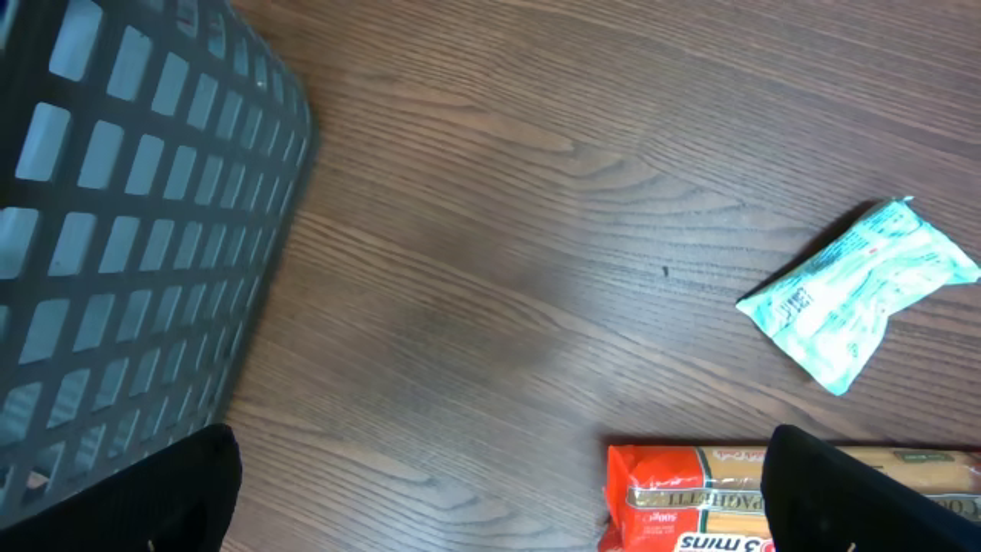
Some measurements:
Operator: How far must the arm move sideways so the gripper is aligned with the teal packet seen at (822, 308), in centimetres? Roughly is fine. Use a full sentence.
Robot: Centering the tool tip on the teal packet seen at (822, 308) calls for a sideways translation of 22 cm right.
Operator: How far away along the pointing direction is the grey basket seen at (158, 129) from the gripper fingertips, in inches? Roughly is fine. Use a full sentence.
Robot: The gripper's remaining advance to be level with the grey basket seen at (158, 129) is 6 in.
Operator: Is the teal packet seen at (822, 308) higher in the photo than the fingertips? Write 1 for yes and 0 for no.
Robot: 1.
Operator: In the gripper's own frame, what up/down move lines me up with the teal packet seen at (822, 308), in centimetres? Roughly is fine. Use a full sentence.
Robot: The up/down offset of the teal packet seen at (822, 308) from the tool axis, in the tool frame, is 9 cm down.
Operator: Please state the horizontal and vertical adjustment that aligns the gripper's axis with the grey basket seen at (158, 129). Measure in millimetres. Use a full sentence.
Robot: To line the gripper up with the grey basket seen at (158, 129) in its own frame, it should move 148 mm left and 35 mm up.
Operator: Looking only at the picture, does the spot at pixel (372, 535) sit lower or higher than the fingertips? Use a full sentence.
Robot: In the picture, the spot at pixel (372, 535) appears lower than the fingertips.
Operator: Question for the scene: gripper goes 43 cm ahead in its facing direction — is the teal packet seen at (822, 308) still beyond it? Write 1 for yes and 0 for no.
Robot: 0
